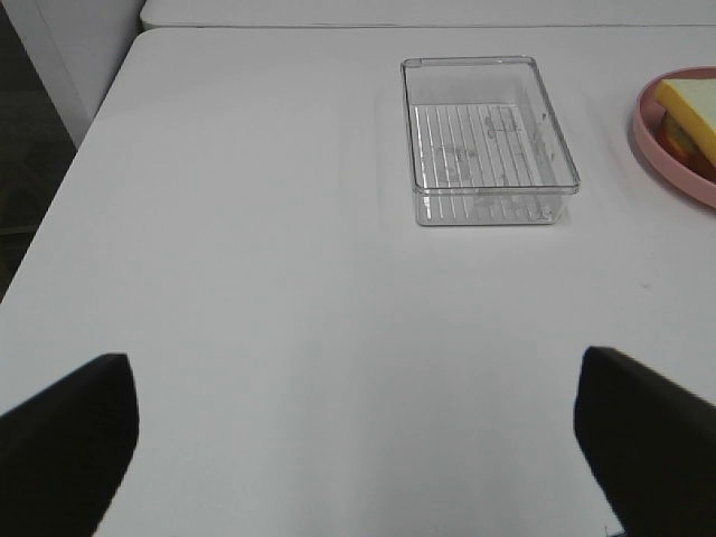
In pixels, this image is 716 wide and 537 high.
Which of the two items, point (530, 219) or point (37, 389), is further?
point (530, 219)

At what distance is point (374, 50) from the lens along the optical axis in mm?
659

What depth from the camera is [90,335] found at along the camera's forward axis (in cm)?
40.8

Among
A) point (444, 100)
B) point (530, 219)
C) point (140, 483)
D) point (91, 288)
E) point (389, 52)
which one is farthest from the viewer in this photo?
point (389, 52)

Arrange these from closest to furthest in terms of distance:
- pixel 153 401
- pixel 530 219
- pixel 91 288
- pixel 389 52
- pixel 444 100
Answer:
1. pixel 153 401
2. pixel 91 288
3. pixel 530 219
4. pixel 444 100
5. pixel 389 52

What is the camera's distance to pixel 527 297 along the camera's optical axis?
16.87 inches

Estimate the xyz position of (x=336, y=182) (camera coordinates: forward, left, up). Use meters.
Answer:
(0.512, 0.019, 0.056)

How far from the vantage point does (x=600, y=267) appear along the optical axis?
447 mm

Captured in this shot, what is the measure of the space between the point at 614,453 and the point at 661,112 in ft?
1.81

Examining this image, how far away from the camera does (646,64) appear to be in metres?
0.64

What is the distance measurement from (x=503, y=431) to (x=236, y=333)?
19.8 centimetres

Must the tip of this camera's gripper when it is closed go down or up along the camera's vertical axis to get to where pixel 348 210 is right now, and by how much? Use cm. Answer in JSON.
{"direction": "up", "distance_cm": 6.1}

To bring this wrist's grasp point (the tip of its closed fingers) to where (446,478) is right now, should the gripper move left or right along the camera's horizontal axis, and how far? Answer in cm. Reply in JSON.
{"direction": "right", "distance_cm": 5.6}

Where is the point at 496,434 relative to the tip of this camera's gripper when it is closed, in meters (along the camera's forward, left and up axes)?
(0.236, -0.090, -0.091)

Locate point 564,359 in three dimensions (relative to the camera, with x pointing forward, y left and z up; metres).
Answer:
(0.393, -0.147, -0.082)

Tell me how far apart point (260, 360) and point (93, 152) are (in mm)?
295

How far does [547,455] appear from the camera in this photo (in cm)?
34.8

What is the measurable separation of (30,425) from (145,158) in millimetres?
486

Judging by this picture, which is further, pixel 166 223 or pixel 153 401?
pixel 166 223

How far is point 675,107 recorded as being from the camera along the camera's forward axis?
0.52 metres

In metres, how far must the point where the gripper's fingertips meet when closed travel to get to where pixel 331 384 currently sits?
0.27

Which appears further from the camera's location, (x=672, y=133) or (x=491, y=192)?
(x=672, y=133)

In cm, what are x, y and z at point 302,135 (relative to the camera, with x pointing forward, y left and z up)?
(55.6, 5.4, 10.9)

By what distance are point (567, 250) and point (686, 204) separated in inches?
5.00

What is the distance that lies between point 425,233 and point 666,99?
0.27 metres

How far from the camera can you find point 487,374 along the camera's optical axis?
0.39m

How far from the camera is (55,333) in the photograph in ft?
1.34
